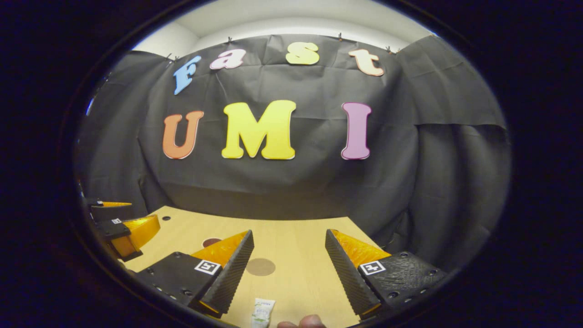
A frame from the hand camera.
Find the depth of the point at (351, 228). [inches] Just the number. 23.2
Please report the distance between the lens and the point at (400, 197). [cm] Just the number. 72.8
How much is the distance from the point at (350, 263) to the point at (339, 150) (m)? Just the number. 0.648
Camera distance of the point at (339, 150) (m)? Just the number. 0.670
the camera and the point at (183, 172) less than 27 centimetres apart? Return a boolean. false
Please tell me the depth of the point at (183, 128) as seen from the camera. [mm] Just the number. 562
